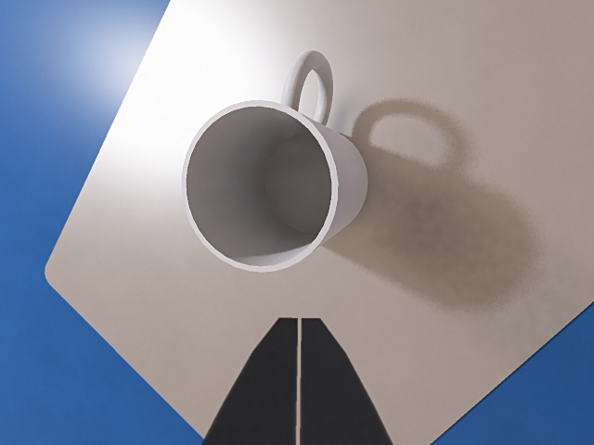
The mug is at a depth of 285 millimeters.
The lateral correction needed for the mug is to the left.
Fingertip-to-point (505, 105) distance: 215 millimeters.
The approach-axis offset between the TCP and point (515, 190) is 141 millimeters.
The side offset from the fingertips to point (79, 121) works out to 221 millimeters left.
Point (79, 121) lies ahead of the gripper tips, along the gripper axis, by 269 millimeters.
